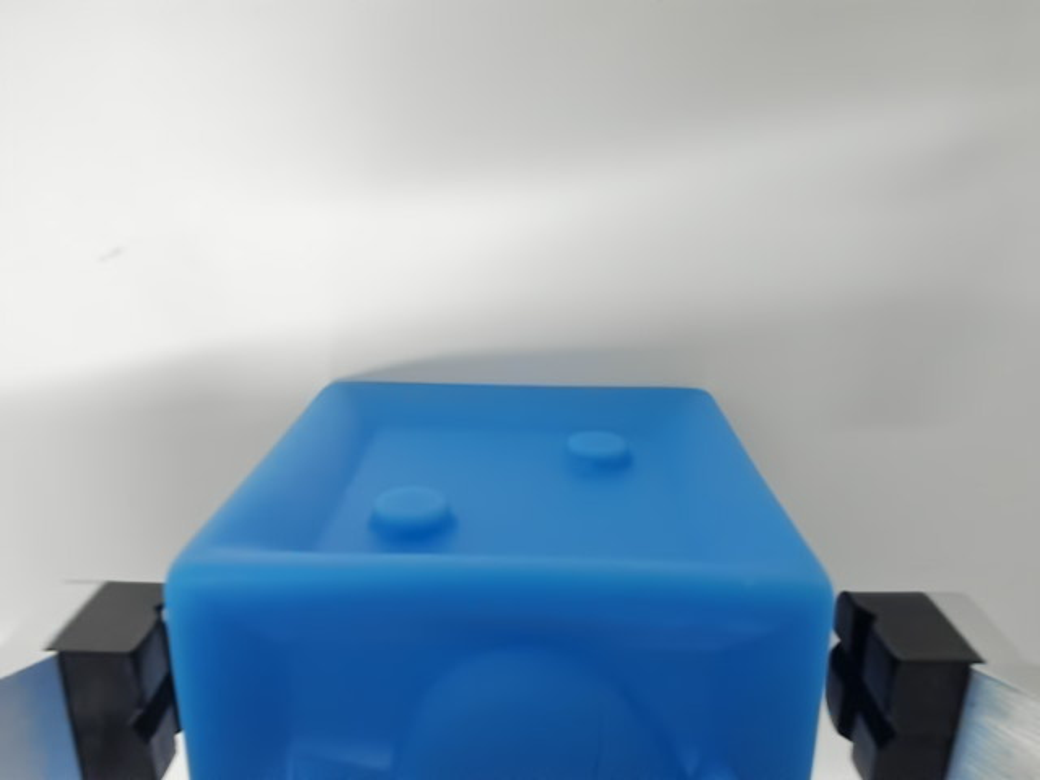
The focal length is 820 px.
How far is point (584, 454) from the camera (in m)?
0.091
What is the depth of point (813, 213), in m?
0.104
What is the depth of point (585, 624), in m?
0.070
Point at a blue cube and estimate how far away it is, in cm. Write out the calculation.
Pixel: (463, 580)
Opposite edges: (169, 580), (826, 580)
Size in pixels = 826 - 169 = 657 px
True size ≈ 5.5 cm
Distance from the camera = focal length × true size / size in pixels = 820 × 5.5 / 657 = 6.9 cm
